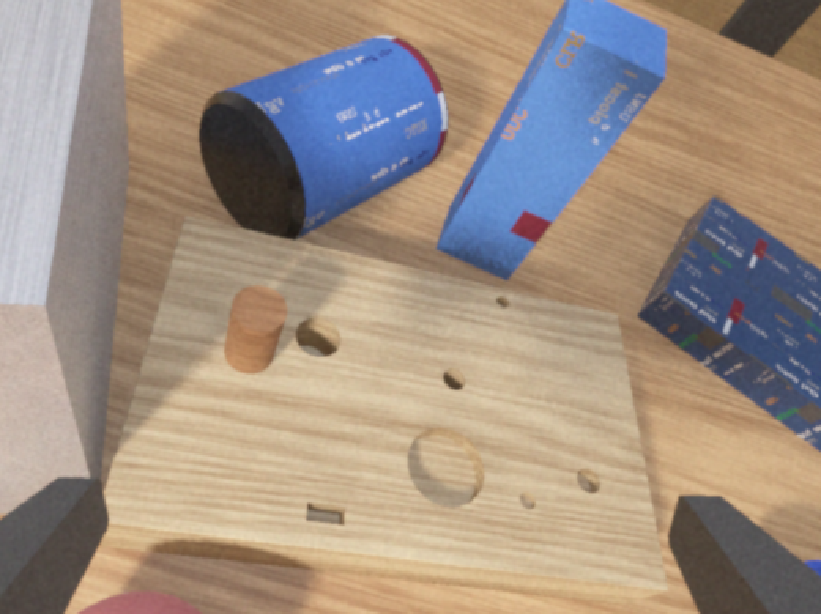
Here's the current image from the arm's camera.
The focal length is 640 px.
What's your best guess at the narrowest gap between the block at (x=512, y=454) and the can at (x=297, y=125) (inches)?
0.3 in

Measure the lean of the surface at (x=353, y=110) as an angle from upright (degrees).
65°

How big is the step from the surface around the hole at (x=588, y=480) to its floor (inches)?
0.3 in

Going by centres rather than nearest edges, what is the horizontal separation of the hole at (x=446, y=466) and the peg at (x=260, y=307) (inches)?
3.5 in

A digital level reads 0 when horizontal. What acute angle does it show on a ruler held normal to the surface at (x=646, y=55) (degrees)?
90°

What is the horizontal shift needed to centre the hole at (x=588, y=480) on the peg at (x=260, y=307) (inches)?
5.9 in

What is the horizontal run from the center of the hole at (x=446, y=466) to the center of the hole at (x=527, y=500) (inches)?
1.4 in

